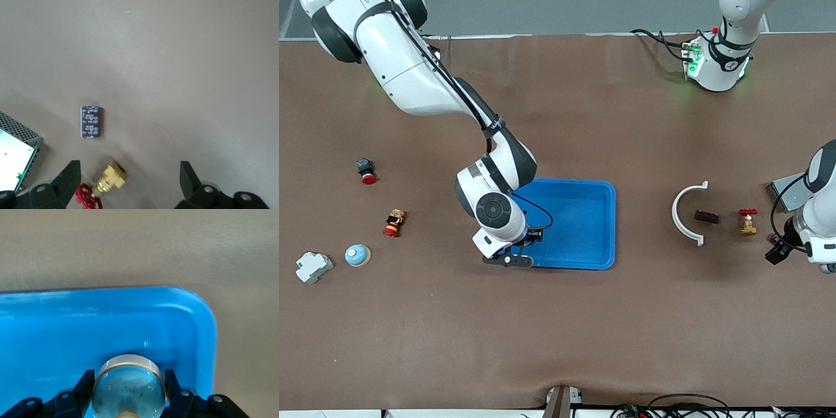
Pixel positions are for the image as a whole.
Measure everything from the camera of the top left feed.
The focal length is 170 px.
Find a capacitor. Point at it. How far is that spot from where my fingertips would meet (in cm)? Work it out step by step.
Where the fingertips would meet: at (130, 170), depth ≈ 16.4 cm
Capacitor: at (90, 122), depth ≈ 24.9 cm
Forward = object depth − fingertip depth = 24.9 − 16.4 = 8.5 cm
Right of the fingertips ≈ -6.3 cm
Down from the fingertips ≈ -3.8 cm
Distance = √(forward² + right² + down²) = √(8.5² + (-6.3)² + (-3.8)²) = 11.2 cm
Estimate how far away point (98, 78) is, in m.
0.268
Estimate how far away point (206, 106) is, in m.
0.257
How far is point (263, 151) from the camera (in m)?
0.254
